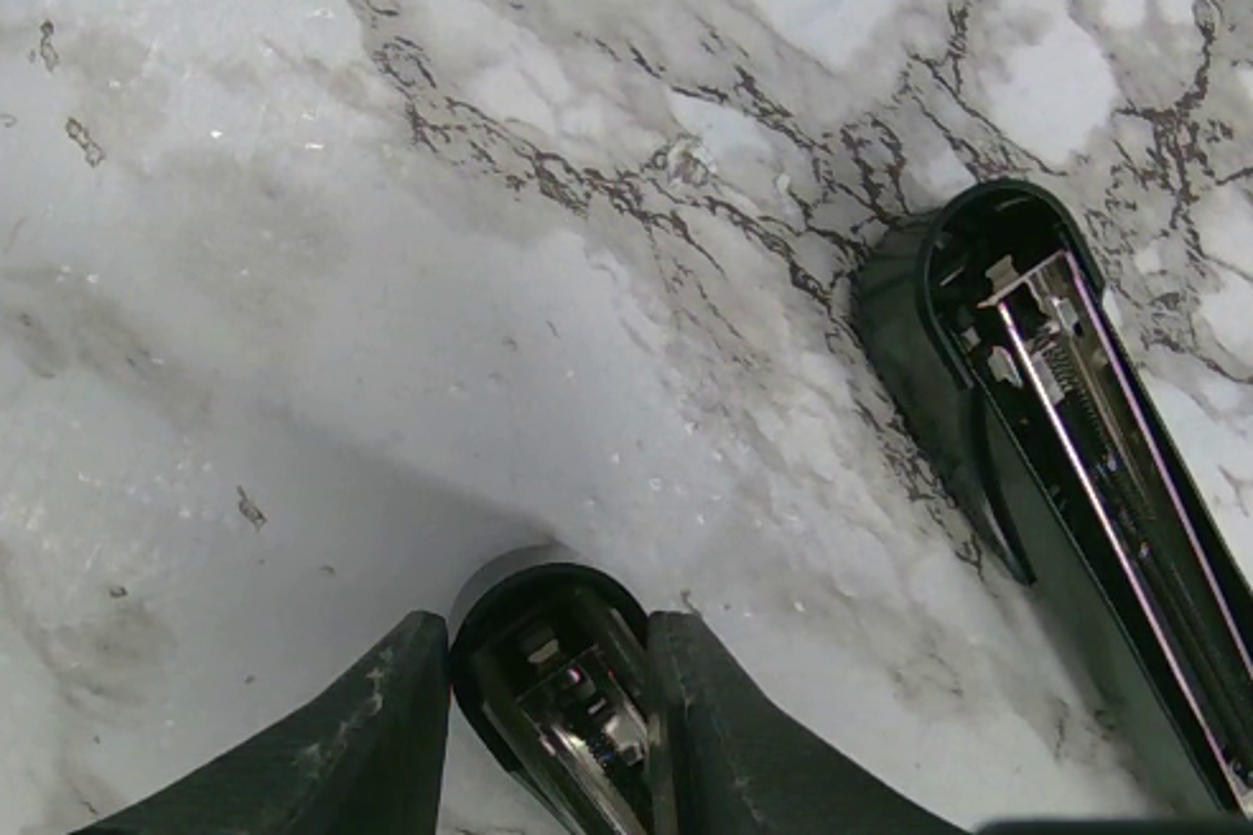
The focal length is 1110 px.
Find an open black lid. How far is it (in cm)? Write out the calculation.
Location: (1096, 515)
Edge pixels: (1014, 577), (1197, 486)
Size in the image = sqrt((1197 - 1014)^2 + (577 - 486)^2) = 204 px
Real size: about 3.2 cm
Depth = focal length * real size / size in the image = 1110 * 3.2 / 204 = 17.4 cm
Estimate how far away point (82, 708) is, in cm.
16.1
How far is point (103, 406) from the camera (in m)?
0.15
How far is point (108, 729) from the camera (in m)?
0.16
